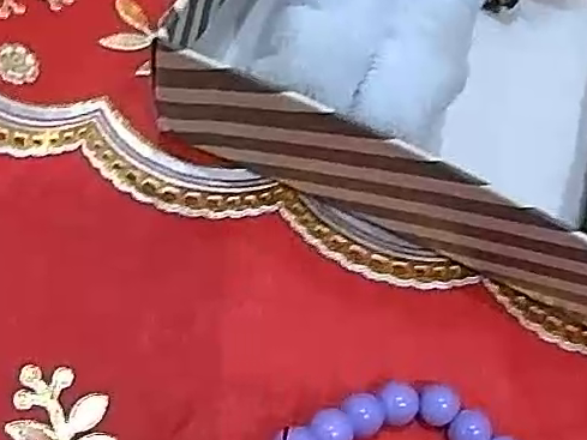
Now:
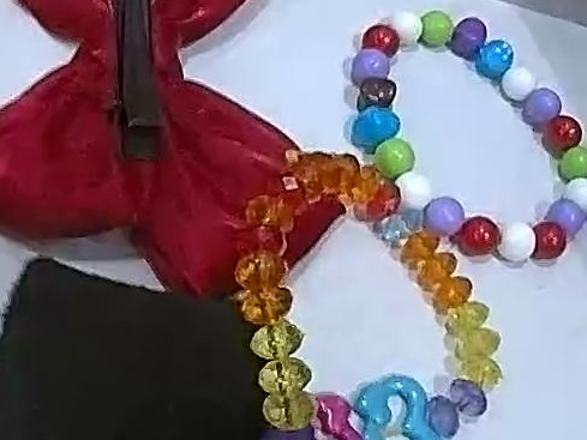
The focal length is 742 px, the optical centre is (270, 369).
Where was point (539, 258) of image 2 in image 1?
out of view
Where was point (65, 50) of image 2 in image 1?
out of view
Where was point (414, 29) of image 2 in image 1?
out of view
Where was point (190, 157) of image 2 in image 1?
out of view
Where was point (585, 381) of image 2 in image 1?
out of view
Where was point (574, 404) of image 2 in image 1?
out of view
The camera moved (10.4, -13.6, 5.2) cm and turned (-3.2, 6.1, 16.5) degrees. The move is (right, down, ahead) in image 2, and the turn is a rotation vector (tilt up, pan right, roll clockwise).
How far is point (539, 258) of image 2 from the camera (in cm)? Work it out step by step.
Match in image 1: out of view, so can't triangulate
Depth by eye ≈ 17.1 cm
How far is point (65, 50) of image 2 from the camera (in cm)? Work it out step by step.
Match in image 1: out of view, so can't triangulate
Depth by eye ≈ 16.6 cm
